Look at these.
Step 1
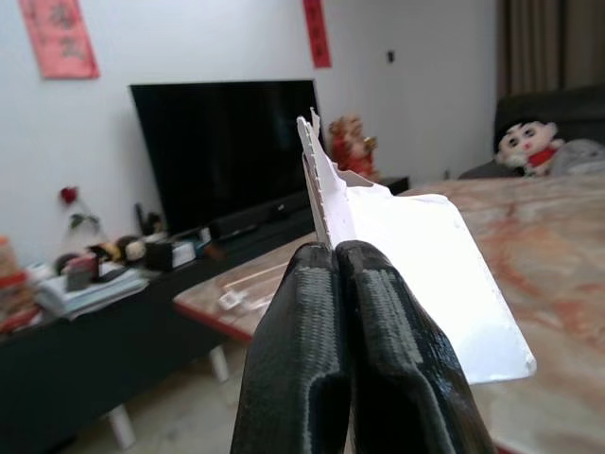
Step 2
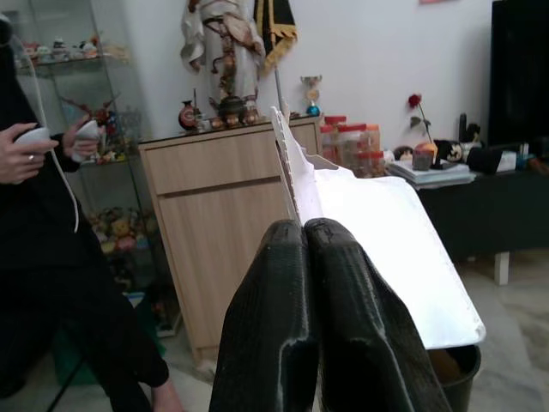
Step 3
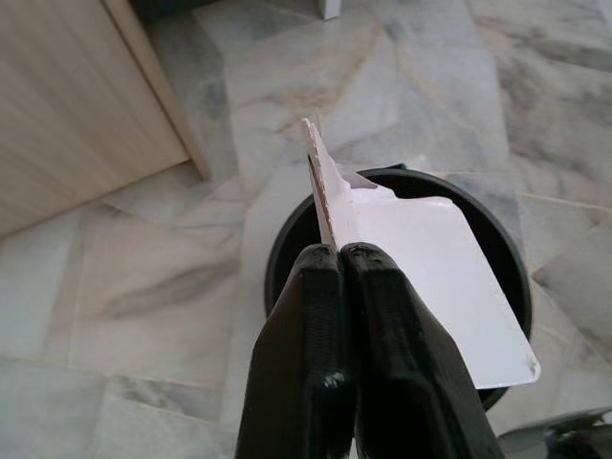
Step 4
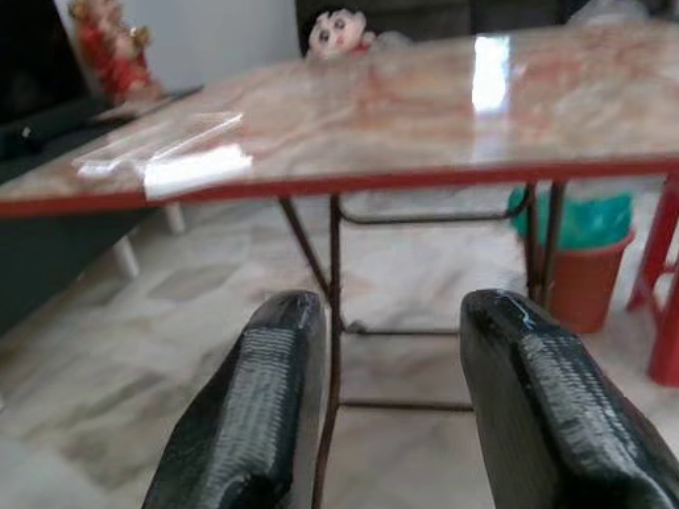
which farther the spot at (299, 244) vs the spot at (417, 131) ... spot at (299, 244)
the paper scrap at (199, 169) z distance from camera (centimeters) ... 51.6
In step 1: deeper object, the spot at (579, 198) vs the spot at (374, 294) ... spot at (579, 198)
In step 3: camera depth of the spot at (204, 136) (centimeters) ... 78.5
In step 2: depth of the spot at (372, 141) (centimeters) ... 148.3
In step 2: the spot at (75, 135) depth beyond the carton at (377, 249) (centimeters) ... 76.4
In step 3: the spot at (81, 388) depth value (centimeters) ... 63.7
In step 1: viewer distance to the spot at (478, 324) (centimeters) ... 13.9
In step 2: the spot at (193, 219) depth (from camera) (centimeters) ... 116.3
